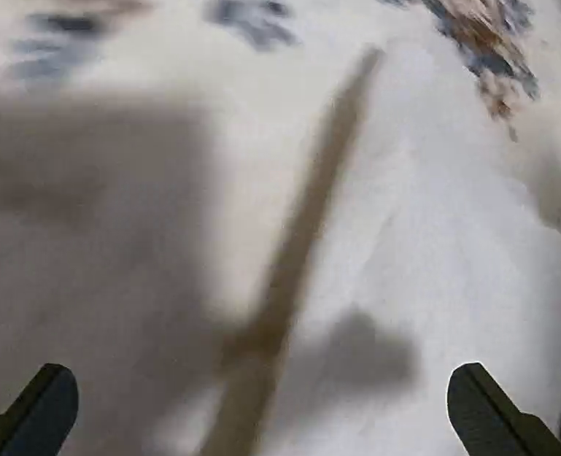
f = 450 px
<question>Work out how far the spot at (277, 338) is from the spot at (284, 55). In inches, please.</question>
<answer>about 5.5 inches</answer>
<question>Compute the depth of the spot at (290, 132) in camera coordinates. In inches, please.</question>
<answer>about 8.3 inches</answer>
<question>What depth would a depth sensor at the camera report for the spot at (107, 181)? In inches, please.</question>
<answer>about 6.1 inches</answer>
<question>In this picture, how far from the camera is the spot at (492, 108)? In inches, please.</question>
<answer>about 13.5 inches</answer>
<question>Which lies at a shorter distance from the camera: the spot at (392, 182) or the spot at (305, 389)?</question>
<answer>the spot at (305, 389)</answer>
